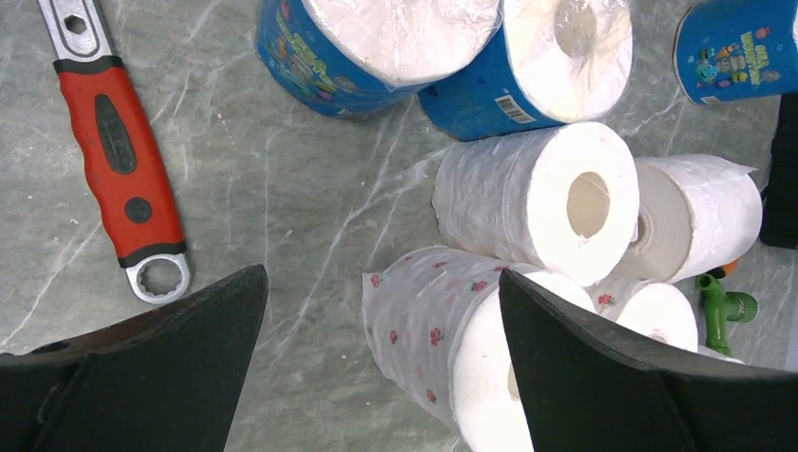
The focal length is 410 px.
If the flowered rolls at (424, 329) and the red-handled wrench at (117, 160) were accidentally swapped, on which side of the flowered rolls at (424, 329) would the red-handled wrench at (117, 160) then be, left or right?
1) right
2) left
1
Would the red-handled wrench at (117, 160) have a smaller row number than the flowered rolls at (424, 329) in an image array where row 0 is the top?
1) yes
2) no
1
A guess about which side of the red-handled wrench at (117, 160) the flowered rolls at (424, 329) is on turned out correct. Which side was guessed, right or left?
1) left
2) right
2
